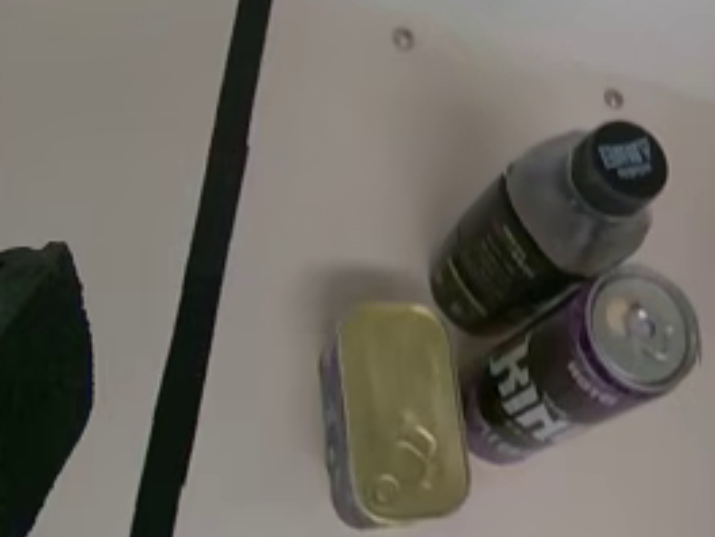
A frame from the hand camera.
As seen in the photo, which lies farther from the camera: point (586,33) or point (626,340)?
Point (586,33).

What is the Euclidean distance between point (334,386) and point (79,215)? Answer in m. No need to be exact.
~0.15 m.

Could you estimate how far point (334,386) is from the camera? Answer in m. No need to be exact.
~0.51 m.

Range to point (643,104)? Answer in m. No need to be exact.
~0.67 m.

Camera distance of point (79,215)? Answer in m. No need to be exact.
~0.54 m.

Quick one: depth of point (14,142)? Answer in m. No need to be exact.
~0.54 m.

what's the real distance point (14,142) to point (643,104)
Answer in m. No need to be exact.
~0.37 m.

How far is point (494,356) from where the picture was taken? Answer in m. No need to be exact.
~0.51 m.

